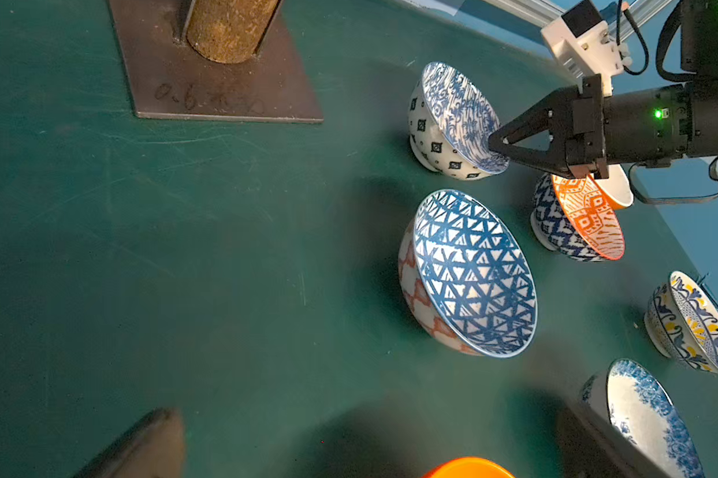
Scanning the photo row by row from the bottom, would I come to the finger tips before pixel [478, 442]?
No
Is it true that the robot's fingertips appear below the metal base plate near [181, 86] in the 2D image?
Yes
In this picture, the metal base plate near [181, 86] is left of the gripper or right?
Left
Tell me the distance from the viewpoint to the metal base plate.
261 mm
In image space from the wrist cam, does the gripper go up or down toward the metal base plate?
Up
